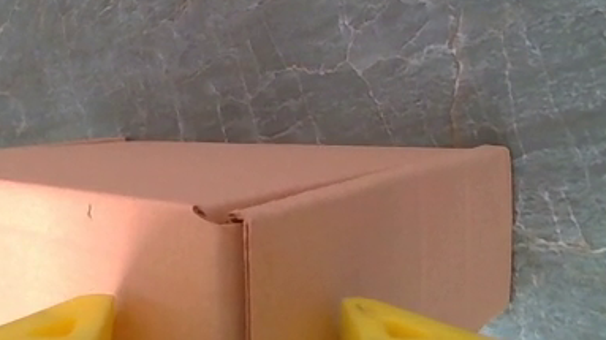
Which way should you move, and how far in each direction, so you point directly at the paper box seen at x=116, y=226 (mm)?
=> 18 mm left, 13 mm up.
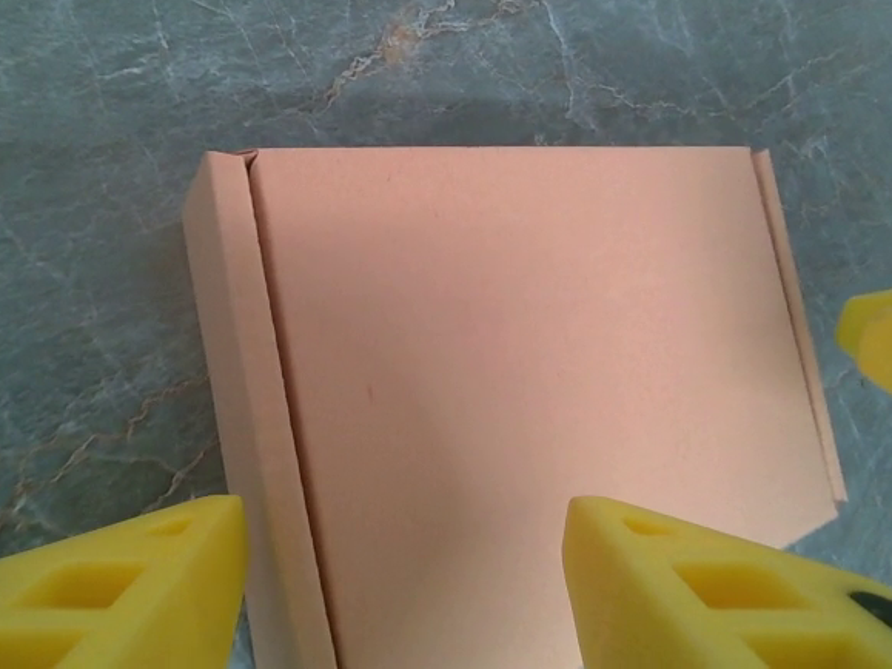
Which way should you move, and how far in each direction, so you point directly at the paper box seen at x=529, y=392 (mm)?
=> 24 mm right, 5 mm up.
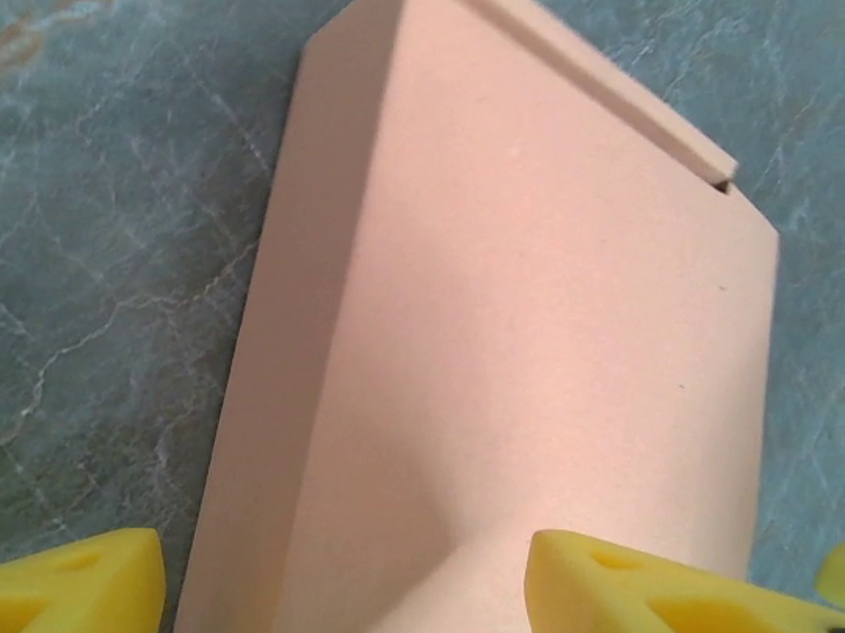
Which way should you move, and how far in each direction, so you point directly at the paper box seen at x=516, y=345 (mm)?
=> 30 mm right, 22 mm up.
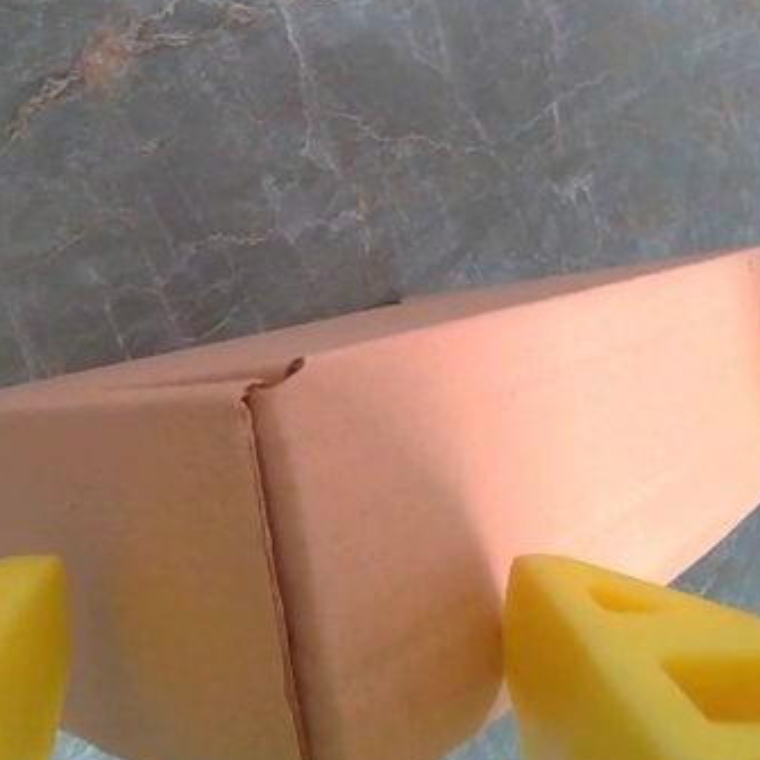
Which way should you move, and how far in each direction, so you point directly at the paper box seen at x=466, y=448 (mm)?
=> 20 mm right, 12 mm up.
